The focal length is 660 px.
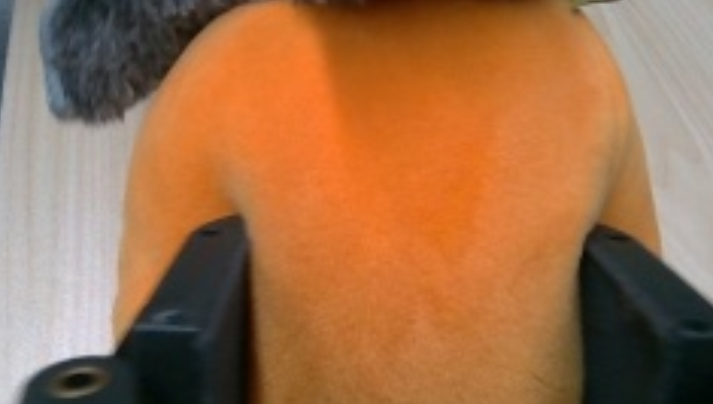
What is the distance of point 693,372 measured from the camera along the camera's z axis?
0.07m

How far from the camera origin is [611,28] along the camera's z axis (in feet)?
1.01

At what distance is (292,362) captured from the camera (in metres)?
0.08

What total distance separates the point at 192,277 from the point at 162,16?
2.55 inches

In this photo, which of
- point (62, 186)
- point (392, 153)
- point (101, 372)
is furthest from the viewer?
point (62, 186)

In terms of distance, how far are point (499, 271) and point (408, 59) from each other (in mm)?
32

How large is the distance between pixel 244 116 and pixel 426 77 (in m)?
0.03

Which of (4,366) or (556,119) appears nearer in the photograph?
(556,119)

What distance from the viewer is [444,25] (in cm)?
9.5

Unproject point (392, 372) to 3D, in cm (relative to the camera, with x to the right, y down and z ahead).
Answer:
(0.4, 2.1, 7.9)

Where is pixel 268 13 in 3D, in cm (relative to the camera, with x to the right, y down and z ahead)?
(-1.3, -2.8, 9.7)

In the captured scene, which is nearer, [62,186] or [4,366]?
[4,366]

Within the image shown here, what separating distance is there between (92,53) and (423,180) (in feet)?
0.25

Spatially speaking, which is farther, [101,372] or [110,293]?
[110,293]

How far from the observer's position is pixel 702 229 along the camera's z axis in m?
0.24

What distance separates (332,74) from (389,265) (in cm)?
2.8

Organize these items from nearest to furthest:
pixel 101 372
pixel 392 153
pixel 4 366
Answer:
pixel 101 372 < pixel 392 153 < pixel 4 366

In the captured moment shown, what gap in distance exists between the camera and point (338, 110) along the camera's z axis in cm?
9.0

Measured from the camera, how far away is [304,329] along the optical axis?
82 millimetres

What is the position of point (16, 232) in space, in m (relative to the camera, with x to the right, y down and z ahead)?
(-0.105, 0.009, 0.199)

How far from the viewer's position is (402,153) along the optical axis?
8.8cm

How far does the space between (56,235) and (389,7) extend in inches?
5.85

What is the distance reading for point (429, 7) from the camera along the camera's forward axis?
9.6cm
